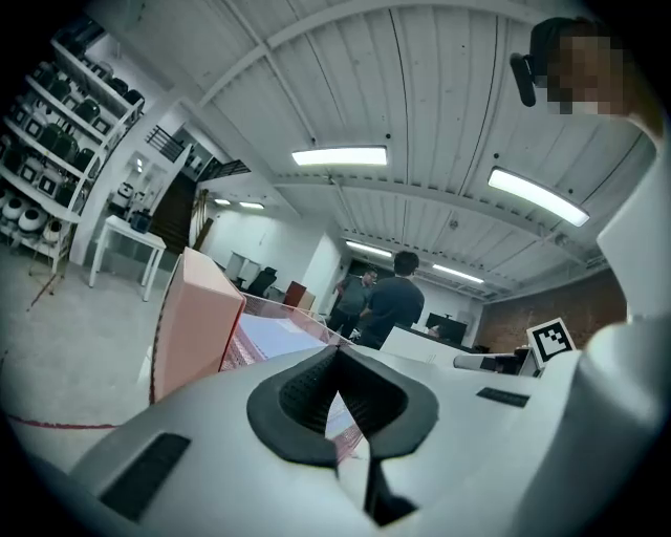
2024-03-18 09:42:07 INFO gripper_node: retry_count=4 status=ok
Operator: Where along the depth axis is the surface at x=226, y=210, counting from the camera?
Robot: Measured from the camera, the surface at x=226, y=210 is 5.09 metres away.
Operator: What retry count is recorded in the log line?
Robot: The recorded retry count is 4.
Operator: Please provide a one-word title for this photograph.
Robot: Workshop
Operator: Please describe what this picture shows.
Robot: The picture is a wide-angle view of a spacious indoor workspace with a white ceiling and bright lights, showing a gripper in the foreground, a pinkish box-like object beside it, several people, and shelves filled with items on the left.
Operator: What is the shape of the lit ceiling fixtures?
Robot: The lit ceiling fixtures are long and rectangular.
